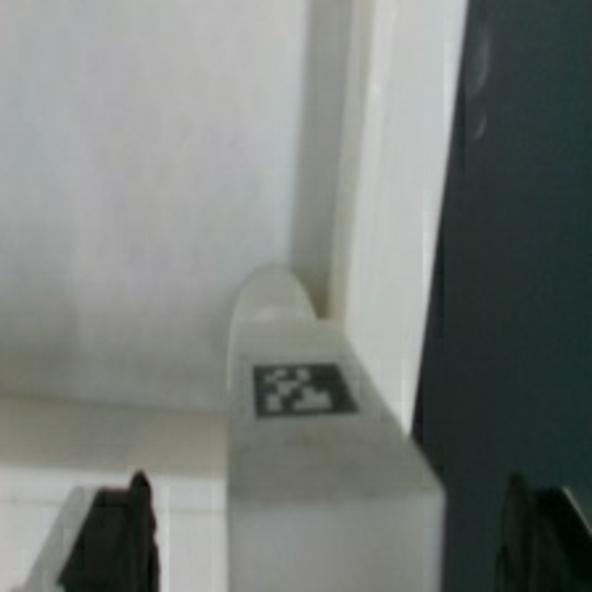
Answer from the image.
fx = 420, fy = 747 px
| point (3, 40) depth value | 12.6 cm |
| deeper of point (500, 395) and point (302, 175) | Point (500, 395) |
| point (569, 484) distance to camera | 19.5 cm |
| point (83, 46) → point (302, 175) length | 7.3 cm |
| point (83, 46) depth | 12.9 cm |
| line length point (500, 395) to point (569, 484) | 5.0 cm |
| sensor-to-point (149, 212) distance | 14.0 cm |
